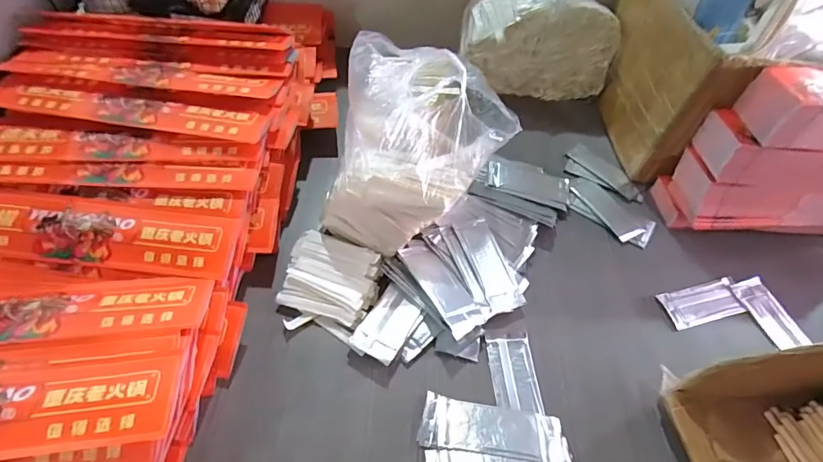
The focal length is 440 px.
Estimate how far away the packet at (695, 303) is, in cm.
55.2
